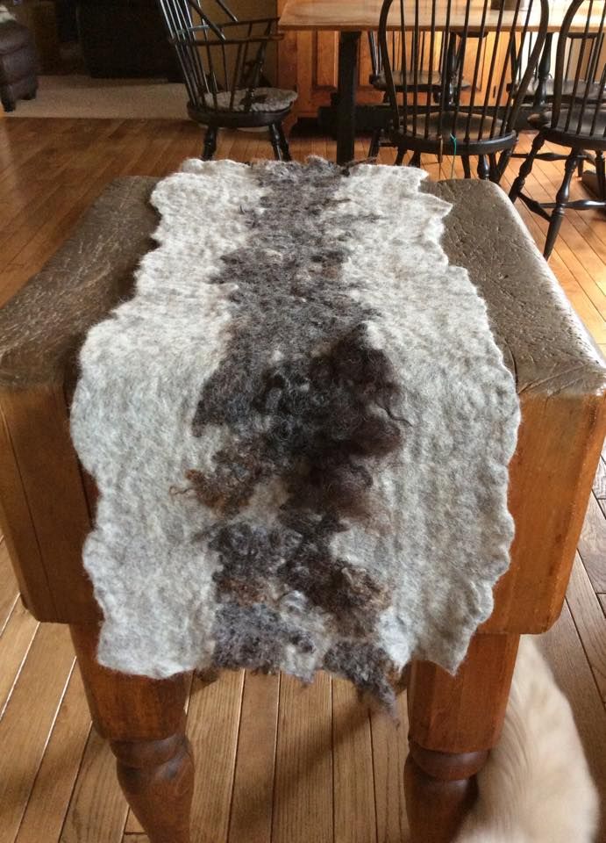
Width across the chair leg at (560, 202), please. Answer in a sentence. The real width of the chair leg at (560, 202) is roughly 0.04 meters.
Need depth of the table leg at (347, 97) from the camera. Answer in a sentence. The table leg at (347, 97) appears at a camera distance of 4.61 meters.
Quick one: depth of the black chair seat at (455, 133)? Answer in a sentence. Seen from the camera, the black chair seat at (455, 133) lies at a depth of 4.23 meters.
